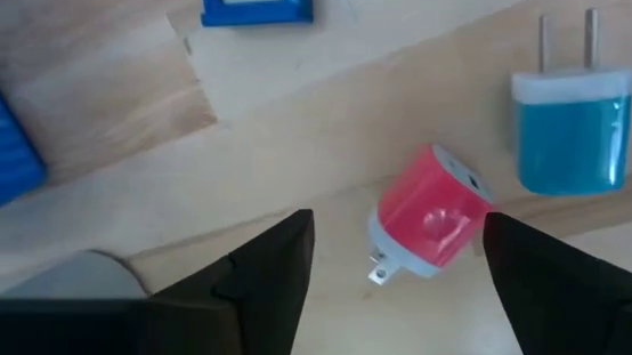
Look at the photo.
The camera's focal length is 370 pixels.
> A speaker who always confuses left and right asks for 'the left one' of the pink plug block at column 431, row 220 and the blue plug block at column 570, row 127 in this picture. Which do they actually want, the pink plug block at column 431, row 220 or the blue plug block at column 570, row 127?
the blue plug block
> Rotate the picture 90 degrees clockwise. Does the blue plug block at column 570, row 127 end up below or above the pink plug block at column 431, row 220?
below
